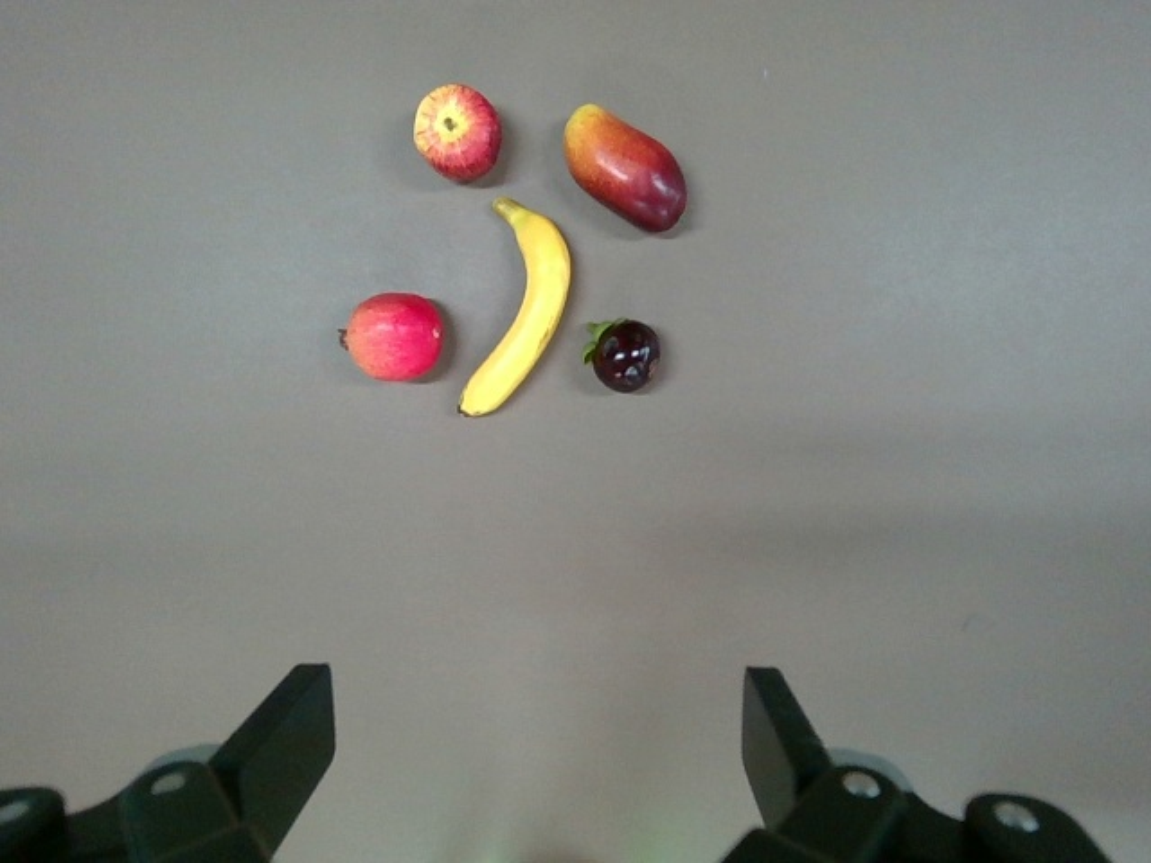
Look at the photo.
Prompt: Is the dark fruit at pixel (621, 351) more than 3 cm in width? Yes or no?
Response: yes

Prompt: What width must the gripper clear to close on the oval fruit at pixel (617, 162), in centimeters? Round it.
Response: 6 cm

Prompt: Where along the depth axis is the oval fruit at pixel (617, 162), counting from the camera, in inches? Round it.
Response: 22 in

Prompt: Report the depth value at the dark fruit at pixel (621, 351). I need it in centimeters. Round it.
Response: 58 cm

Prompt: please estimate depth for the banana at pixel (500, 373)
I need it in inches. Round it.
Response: 23 in

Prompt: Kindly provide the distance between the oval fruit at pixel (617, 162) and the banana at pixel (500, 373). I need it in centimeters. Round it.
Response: 20 cm

